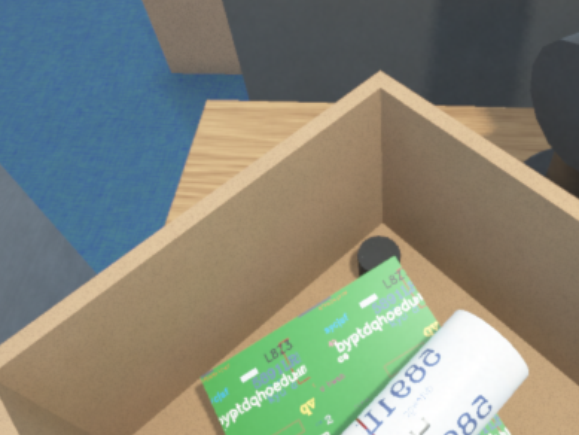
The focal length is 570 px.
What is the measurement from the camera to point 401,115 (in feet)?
1.22

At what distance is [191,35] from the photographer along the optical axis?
1.71 meters

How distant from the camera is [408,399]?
0.31 m

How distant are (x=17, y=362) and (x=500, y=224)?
0.948 feet

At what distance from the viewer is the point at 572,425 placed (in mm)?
397

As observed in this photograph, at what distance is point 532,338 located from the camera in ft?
1.38

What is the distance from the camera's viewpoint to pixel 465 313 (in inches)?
12.87

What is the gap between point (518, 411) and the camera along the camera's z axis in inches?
16.04

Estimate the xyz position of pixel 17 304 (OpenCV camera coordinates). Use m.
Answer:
(-0.412, 0.131, 0.898)

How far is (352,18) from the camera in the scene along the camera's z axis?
67.9cm

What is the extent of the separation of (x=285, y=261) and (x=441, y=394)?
0.17 m

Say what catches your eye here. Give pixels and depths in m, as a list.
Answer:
- bottle [414,428]: 0.298 m

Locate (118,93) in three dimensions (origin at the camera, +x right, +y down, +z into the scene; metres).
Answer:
(-0.550, -0.403, 1.852)
